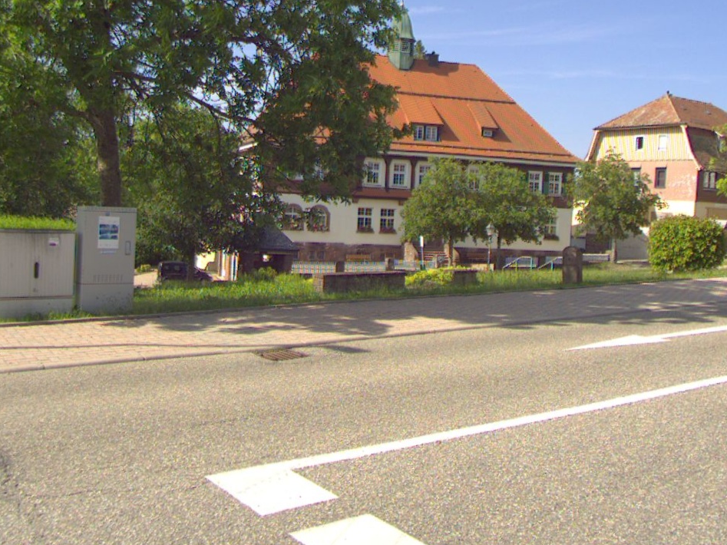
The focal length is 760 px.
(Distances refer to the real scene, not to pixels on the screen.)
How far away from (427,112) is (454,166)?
12.5 meters

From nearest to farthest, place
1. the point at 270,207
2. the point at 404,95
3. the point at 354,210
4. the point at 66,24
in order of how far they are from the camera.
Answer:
the point at 66,24, the point at 270,207, the point at 354,210, the point at 404,95

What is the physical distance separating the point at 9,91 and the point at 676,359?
8035 mm

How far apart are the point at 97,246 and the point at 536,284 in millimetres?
8479

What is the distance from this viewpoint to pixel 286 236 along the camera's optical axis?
49761mm

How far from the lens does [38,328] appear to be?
8146 mm

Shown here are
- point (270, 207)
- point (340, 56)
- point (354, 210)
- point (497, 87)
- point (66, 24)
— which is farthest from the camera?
point (497, 87)

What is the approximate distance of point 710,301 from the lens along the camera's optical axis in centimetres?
1403

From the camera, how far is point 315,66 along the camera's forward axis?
12.4m

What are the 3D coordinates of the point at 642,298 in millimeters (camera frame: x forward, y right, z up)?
(13885, 4779, -404)

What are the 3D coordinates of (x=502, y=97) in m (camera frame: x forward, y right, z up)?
(67.74, 12.11, 14.86)

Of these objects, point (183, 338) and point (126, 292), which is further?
point (126, 292)

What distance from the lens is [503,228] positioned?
189ft

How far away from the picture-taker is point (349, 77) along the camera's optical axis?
13.0m

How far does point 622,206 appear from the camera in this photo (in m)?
58.9

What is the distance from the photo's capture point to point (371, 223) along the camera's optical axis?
60.6 meters

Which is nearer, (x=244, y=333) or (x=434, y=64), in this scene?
(x=244, y=333)

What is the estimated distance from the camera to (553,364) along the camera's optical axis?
7.80 meters

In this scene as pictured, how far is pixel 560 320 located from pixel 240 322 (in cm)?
453

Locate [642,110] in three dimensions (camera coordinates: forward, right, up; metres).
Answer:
(71.84, 25.30, 14.29)

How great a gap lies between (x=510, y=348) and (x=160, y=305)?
180 inches

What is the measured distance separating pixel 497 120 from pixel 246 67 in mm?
57573
